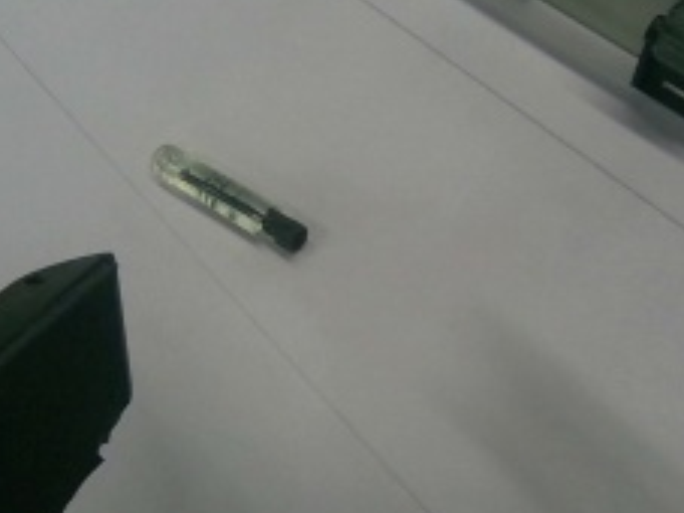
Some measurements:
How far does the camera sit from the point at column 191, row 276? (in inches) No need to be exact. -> 7 inches
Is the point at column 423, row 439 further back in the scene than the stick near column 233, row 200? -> No
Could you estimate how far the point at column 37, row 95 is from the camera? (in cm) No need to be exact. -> 22 centimeters
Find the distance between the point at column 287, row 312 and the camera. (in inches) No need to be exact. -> 7 inches
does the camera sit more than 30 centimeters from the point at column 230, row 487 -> No
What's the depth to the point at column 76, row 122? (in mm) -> 214 millimeters
